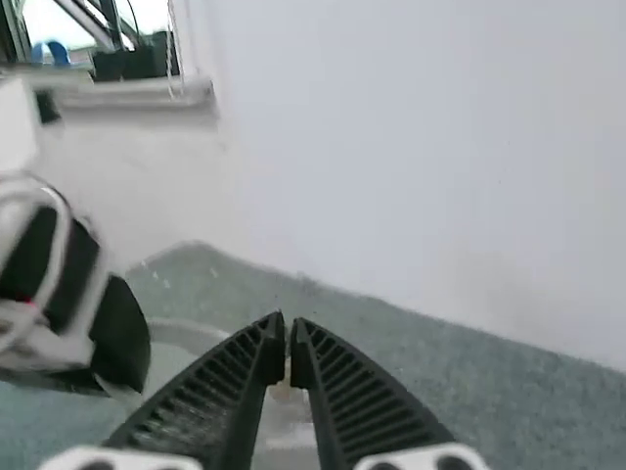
| which nearer the white wall seen at 440,147 or the surface at 589,82 | surface at 589,82 |
| the surface at 420,386 depth estimate (m) | 0.420 |
| sensor-to-surface at 258,57 distance (m) | 0.527 |
| closer: the surface at 162,255 or the surface at 598,385 | surface at 598,385 |
| the surface at 525,281 distance from lens (m) | 0.430 |
| the surface at 513,223 camera distance (m) | 0.416 |
